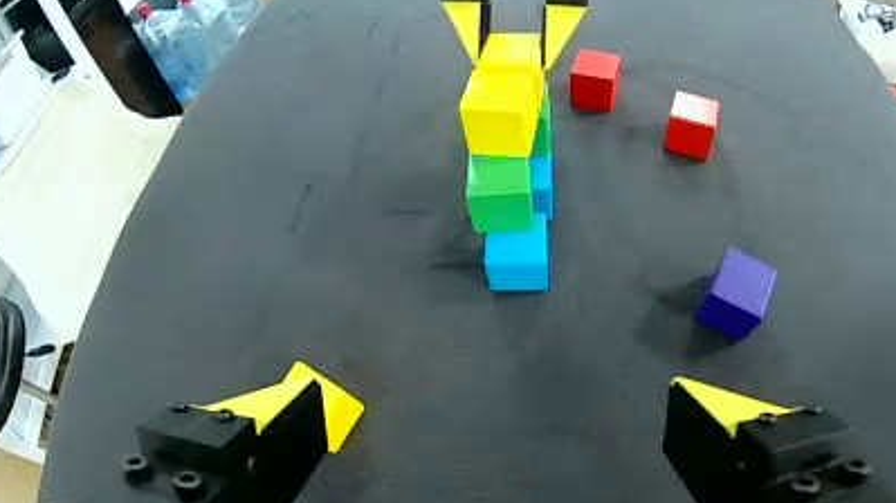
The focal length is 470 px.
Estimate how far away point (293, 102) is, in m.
0.376
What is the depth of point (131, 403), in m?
0.223
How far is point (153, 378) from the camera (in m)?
0.233
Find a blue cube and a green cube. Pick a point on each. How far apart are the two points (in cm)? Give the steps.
Blue cube: pixel (519, 257), depth ≈ 22.8 cm
Green cube: pixel (499, 180), depth ≈ 21.8 cm
Offset in the image plane ≈ 3.8 cm
Depth offset = 22.8 - 21.8 = 1.0 cm
Distance = √(offset in the image plane² + depth offset²) = √(3.8² + 1.0²) = 3.9 cm
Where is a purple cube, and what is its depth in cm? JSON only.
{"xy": [733, 308], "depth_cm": 20.1}
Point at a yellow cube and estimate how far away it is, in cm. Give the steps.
Position in the image: (499, 102)
Edges: (492, 157), (505, 72)
Apparent size = √((505 - 492)² + (157 - 72)²) = 86 px
Real size ≈ 4.0 cm
Depth = focal length · real size / apparent size = 470 · 4.0 / 86 = 21.9 cm
